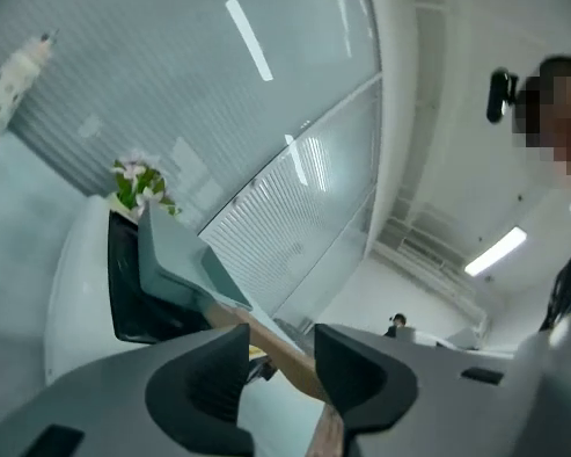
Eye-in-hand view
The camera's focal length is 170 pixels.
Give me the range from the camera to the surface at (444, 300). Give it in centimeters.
Looks like 278.7cm.
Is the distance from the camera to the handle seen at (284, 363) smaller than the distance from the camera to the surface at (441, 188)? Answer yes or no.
Yes.
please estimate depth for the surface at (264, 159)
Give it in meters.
0.650m from the camera.
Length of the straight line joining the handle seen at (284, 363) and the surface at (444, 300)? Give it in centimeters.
About 455.1cm, straight-line.
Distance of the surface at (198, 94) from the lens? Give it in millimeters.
About 386mm from the camera.
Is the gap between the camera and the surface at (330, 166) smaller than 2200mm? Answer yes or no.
Yes.
